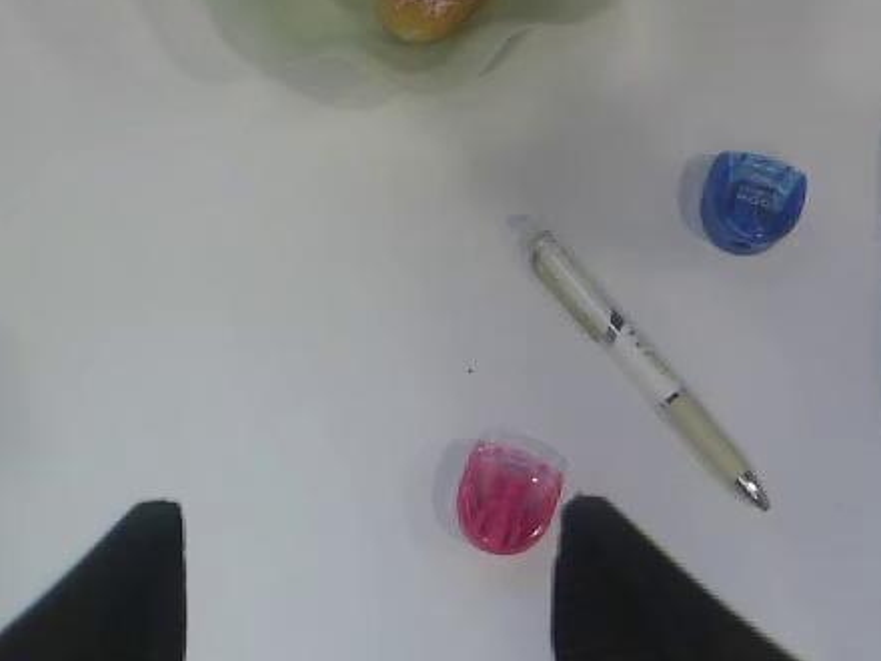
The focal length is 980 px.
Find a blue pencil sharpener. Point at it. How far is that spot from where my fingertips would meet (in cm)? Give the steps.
Where the fingertips would meet: pixel (370, 569), depth ≈ 12.0 cm
Blue pencil sharpener: pixel (753, 193), depth ≈ 40.2 cm
Forward = object depth − fingertip depth = 40.2 − 12.0 = 28.2 cm
Right of the fingertips ≈ 16.1 cm
Down from the fingertips ≈ -7.9 cm
Distance = √(forward² + right² + down²) = √(28.2² + 16.1² + (-7.9)²) = 33.4 cm
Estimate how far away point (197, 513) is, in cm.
39.8
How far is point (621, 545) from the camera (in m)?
0.10
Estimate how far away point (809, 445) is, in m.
0.40
